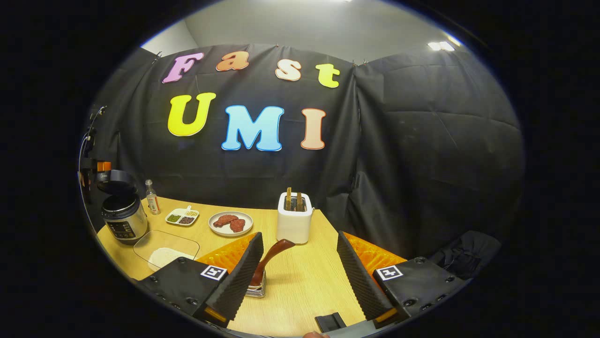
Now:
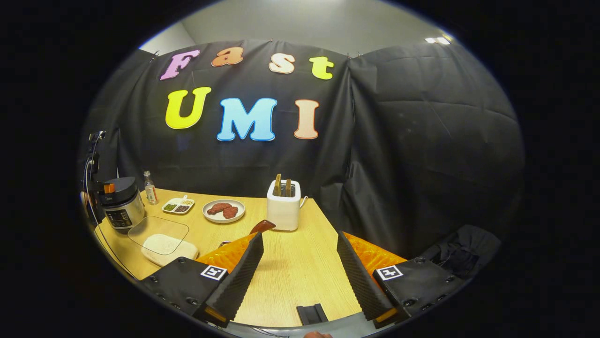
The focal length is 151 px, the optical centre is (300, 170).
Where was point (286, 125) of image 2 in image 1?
[292, 135]
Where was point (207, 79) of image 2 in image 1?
[212, 84]
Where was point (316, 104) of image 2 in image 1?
[322, 113]
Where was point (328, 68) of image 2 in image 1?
[334, 76]
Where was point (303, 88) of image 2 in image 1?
[310, 96]
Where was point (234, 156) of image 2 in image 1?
[239, 166]
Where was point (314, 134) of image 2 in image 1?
[320, 144]
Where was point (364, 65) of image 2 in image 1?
[370, 73]
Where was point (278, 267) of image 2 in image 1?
[292, 281]
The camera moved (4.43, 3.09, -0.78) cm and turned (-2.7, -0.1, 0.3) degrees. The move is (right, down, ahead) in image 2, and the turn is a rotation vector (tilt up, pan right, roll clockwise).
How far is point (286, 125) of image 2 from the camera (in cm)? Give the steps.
Same point in image 1: (292, 135)
Lens distortion: too large to triangulate
Depth ≈ 95.7 cm
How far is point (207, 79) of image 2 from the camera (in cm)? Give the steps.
Same point in image 1: (212, 84)
Lens distortion: too large to triangulate
Depth ≈ 69.6 cm
